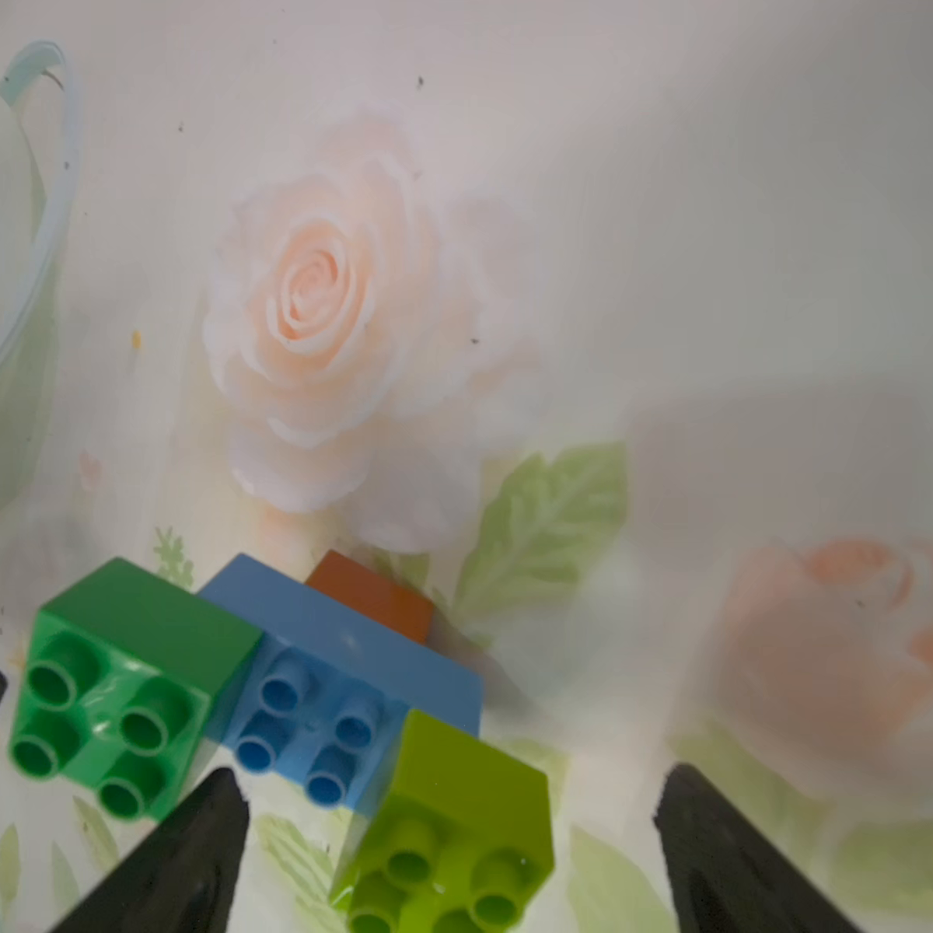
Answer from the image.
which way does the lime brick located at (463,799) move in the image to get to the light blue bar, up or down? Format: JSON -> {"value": "up"}
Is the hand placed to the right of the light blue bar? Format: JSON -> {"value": true}
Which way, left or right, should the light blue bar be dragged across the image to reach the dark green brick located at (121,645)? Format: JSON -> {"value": "left"}
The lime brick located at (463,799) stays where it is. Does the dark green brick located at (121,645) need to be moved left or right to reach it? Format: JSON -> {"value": "right"}
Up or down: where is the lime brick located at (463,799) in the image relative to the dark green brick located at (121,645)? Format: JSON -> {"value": "down"}
